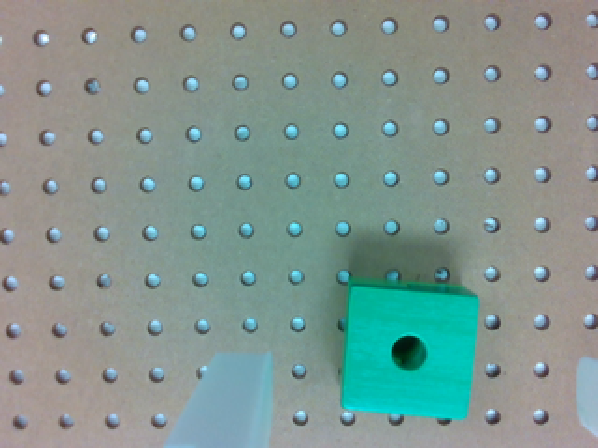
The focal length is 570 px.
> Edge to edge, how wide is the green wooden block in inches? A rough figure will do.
2 inches wide.
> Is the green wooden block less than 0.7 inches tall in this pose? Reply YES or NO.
NO
